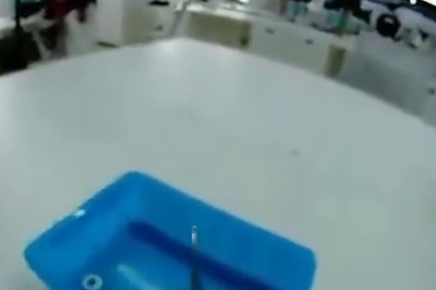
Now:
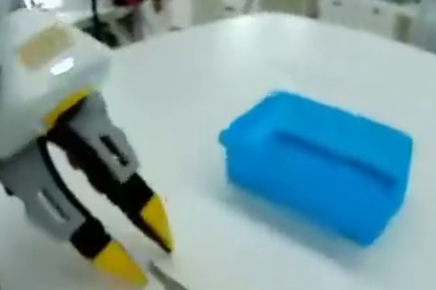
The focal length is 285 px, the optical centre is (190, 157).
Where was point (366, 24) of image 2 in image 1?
[298, 58]
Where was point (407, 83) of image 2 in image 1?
[331, 135]
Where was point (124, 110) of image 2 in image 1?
out of view
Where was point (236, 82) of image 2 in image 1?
[113, 133]
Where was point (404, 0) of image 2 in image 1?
[341, 31]
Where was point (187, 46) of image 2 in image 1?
[80, 76]
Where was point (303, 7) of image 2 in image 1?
[235, 33]
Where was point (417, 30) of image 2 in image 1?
[352, 61]
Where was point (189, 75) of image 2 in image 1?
[64, 119]
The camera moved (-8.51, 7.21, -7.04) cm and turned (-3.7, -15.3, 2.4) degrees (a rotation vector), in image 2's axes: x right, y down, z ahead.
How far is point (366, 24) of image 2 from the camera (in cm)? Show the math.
In image 1: (298, 58)
Lens distortion: too large to triangulate
Estimated depth ≈ 199.1 cm
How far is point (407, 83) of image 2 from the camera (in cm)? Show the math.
In image 1: (331, 135)
Lens distortion: too large to triangulate
Estimated depth ≈ 44.8 cm
